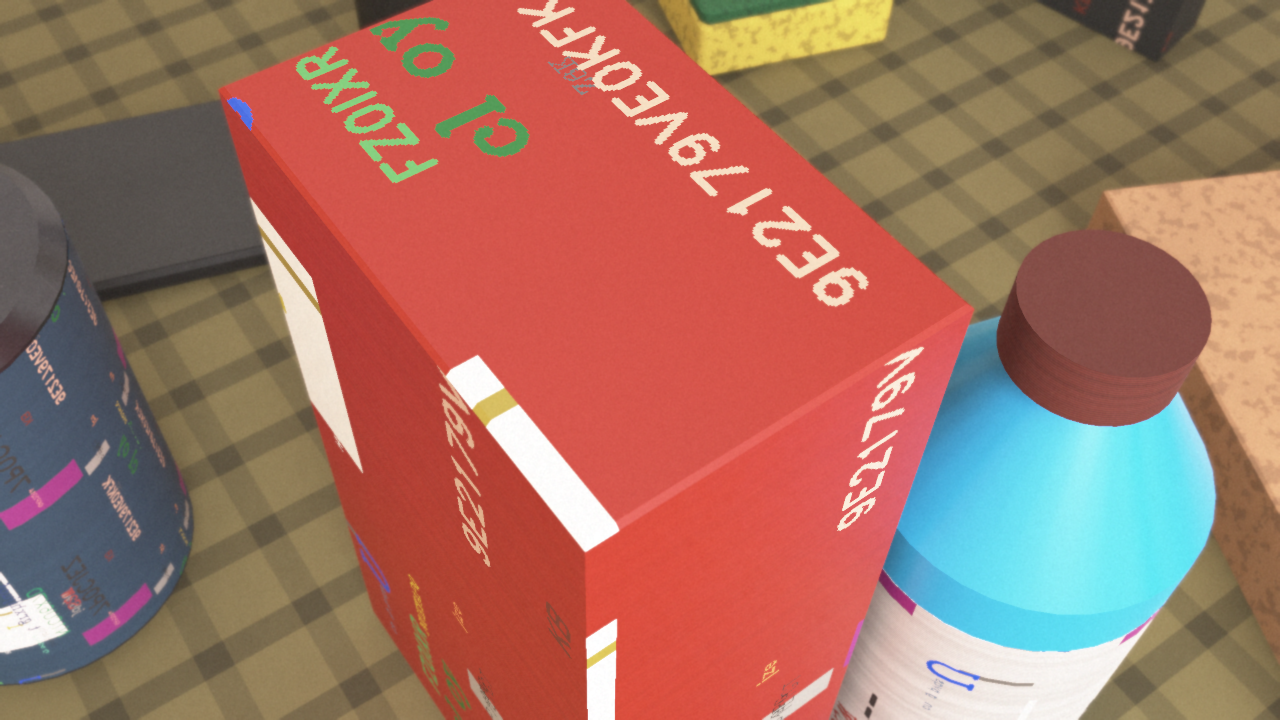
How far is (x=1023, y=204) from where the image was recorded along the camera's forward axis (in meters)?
0.42

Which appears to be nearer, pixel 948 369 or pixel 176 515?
pixel 948 369

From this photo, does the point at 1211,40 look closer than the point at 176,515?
No

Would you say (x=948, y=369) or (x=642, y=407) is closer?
(x=642, y=407)

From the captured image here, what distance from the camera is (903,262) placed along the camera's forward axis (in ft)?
0.58

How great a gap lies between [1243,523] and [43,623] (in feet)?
0.95

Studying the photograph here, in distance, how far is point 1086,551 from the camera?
0.22 metres

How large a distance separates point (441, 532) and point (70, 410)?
99 millimetres

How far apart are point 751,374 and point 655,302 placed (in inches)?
0.65

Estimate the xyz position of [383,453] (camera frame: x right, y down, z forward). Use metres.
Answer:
(-0.043, 0.016, 0.221)

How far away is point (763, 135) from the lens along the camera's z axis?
19.0 centimetres

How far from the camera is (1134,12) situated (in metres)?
0.46

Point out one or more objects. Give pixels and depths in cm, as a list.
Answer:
- bottle [1045,495]: 21.5 cm

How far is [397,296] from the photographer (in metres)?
0.17

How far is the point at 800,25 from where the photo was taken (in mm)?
448

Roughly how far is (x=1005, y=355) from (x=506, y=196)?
0.09m

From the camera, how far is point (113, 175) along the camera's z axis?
0.41 m

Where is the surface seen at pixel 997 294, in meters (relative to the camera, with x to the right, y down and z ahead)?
(0.108, -0.020, 0.398)
